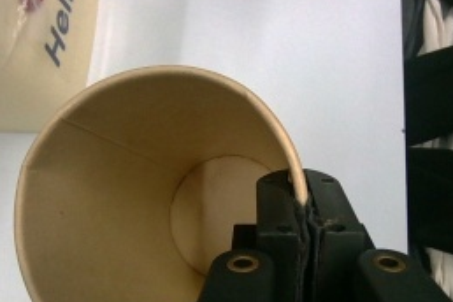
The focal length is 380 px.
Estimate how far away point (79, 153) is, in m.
0.137
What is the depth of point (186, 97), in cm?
12.5
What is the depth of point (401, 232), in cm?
27.2
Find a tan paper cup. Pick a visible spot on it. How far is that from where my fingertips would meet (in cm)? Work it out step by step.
Where the fingertips would meet: at (290, 216), depth ~ 11.4 cm
Tan paper cup: at (150, 155), depth ~ 17.4 cm
Ahead = object depth - fingertip depth = 17.4 - 11.4 = 6.0 cm
Right of the fingertips ~ -5.9 cm
Down from the fingertips ~ -2.4 cm
Straight-line distance = sqrt(ahead**2 + right**2 + down**2) = sqrt(6.0**2 + (-5.9)**2 + (-2.4)**2) = 8.8 cm
